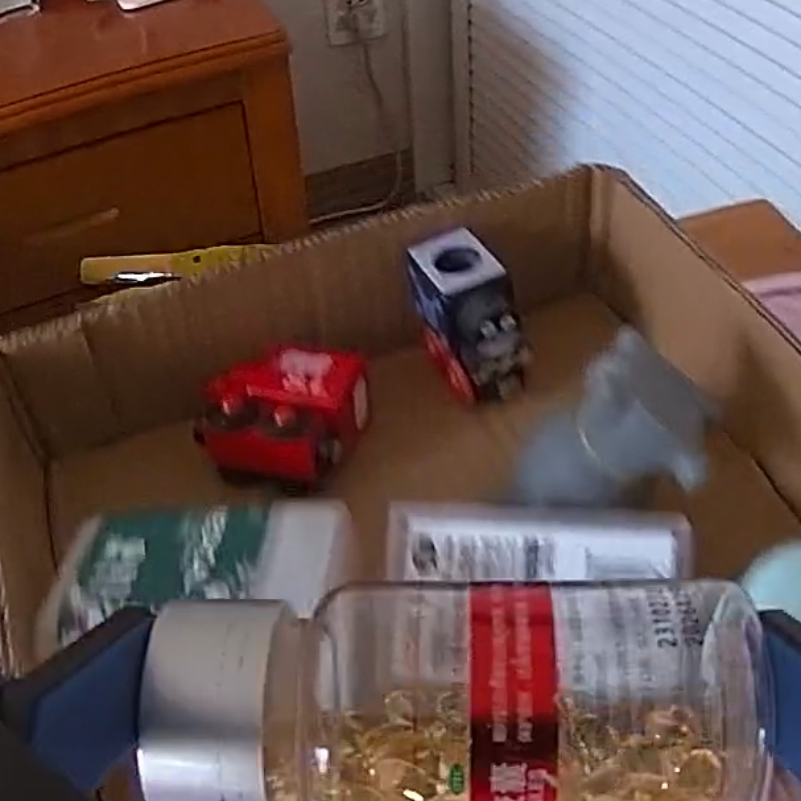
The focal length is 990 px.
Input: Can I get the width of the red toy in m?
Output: roughly 0.057m
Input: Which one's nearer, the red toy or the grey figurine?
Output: the grey figurine
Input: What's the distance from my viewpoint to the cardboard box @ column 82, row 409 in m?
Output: roughly 0.342m
